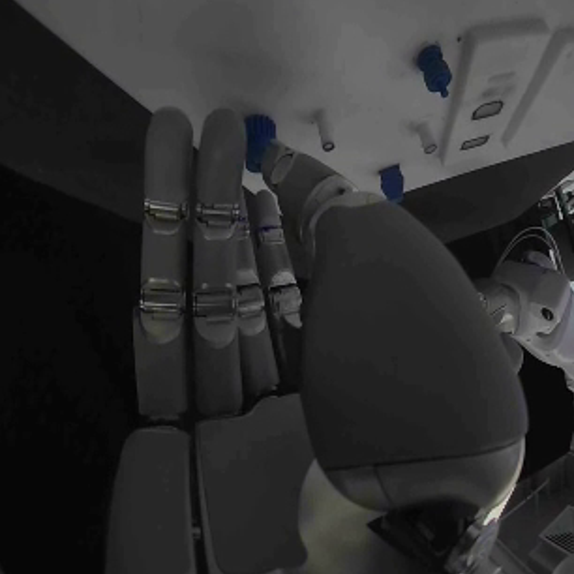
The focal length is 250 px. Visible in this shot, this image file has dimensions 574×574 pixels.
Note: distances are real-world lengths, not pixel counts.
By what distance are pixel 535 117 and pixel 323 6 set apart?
187 millimetres

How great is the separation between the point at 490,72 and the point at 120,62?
7.17 inches

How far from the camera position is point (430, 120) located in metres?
0.133

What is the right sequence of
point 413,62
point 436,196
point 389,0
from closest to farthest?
point 389,0 → point 413,62 → point 436,196

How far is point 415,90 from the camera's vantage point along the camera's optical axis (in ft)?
0.359

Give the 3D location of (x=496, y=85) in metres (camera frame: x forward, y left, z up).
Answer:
(0.092, -0.121, 0.092)

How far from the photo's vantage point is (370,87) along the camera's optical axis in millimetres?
108

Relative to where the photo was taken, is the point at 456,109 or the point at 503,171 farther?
the point at 503,171

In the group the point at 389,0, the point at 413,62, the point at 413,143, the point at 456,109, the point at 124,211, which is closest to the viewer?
the point at 389,0

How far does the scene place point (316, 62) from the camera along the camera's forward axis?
93 millimetres

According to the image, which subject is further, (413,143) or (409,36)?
(413,143)

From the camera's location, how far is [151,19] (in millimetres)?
63

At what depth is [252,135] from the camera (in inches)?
4.78

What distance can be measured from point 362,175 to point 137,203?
19.0 cm

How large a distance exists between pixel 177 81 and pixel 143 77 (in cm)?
1.6

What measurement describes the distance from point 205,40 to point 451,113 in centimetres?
14.7

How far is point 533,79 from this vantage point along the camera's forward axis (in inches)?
3.31

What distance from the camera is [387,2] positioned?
6.5cm

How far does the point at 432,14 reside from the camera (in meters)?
0.067

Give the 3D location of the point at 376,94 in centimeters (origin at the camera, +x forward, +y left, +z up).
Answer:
(11.2, -4.7, 8.2)

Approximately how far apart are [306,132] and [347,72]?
1.69 inches

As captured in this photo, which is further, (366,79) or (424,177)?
(424,177)

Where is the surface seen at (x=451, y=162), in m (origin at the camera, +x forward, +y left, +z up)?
(0.169, -0.136, 0.081)
